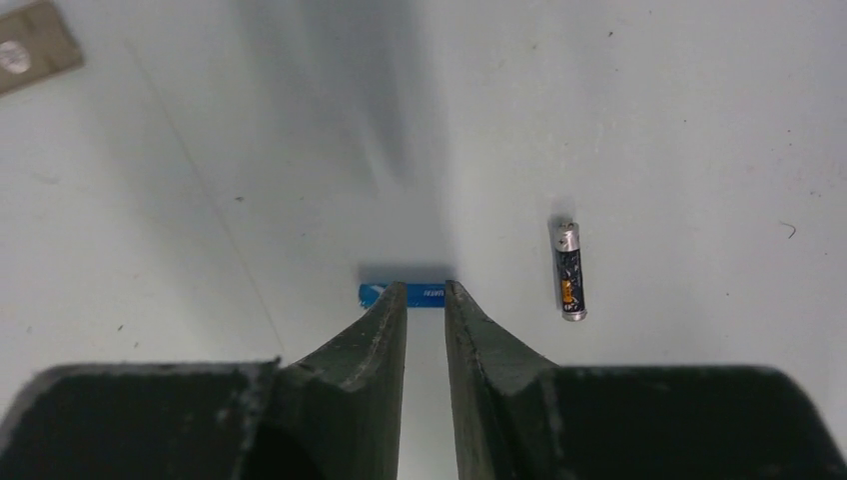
Along the tool axis, the dark battery @ (568,262) sits beyond the tool tip by 21 mm.
Relative to the jaws, the side-to-side position of the dark battery @ (568,262) is 57 mm right.
The blue battery @ (424,294) lies roughly 35 mm from the fingertips.
